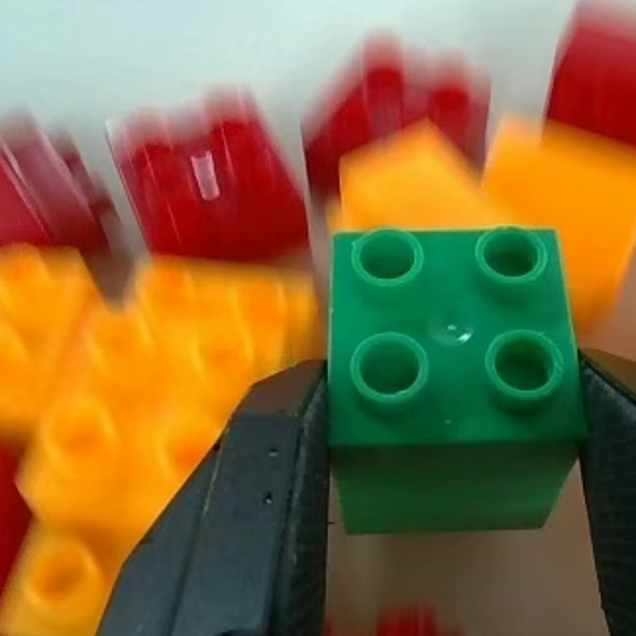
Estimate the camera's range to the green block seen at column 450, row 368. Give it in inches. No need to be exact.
4 in.

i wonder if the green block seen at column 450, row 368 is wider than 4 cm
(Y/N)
N

